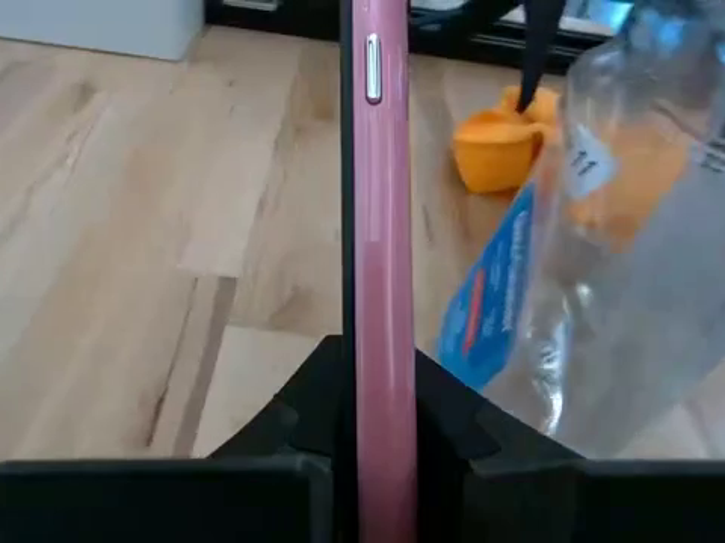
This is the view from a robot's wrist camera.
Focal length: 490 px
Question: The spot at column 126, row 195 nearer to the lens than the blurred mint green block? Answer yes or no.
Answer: I can't find the blurred mint green block in this picture.

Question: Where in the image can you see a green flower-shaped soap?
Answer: I don't see the green flower-shaped soap anywhere in the frame.

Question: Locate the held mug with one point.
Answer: I don't see any held mug in this image.

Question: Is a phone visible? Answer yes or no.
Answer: yes

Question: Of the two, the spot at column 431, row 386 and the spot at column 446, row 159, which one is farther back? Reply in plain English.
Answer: Of the spot at column 431, row 386 and the spot at column 446, row 159, the one with the larger depth is the spot at column 446, row 159.

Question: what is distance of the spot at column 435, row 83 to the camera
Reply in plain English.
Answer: The distance between the lens and the spot at column 435, row 83 is 43.9 centimeters.

